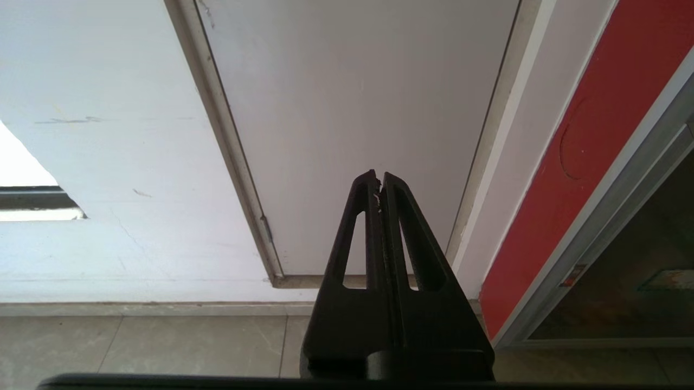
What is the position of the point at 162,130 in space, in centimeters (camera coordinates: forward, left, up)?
(69.5, 36.5, 13.0)

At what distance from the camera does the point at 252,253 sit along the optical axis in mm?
1006

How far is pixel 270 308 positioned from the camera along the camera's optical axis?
4.046 ft

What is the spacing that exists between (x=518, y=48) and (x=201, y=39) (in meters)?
0.541

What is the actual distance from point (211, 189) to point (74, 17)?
0.392 m

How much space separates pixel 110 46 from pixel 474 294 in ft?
3.722

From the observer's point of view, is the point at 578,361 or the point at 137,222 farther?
the point at 578,361

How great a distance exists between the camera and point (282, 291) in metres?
1.164

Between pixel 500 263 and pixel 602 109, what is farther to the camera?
pixel 500 263

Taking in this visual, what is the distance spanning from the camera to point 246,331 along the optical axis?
123.4 centimetres

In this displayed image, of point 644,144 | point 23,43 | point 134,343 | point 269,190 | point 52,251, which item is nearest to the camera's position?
point 644,144

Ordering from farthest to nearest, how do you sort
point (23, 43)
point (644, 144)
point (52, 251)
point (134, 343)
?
point (134, 343)
point (52, 251)
point (23, 43)
point (644, 144)

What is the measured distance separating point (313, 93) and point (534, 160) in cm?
47.8

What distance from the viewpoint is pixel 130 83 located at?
0.620 metres

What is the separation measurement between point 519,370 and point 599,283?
511 millimetres

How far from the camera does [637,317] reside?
2.844ft

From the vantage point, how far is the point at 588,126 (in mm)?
582

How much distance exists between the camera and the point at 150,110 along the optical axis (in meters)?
0.661

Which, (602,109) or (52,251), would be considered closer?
(602,109)

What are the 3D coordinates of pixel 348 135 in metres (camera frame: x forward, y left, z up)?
(0.740, -0.003, 0.129)

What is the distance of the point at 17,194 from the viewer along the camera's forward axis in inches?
36.44

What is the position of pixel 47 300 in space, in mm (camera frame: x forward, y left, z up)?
(1250, 1074, -375)

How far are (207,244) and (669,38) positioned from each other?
1.008 m
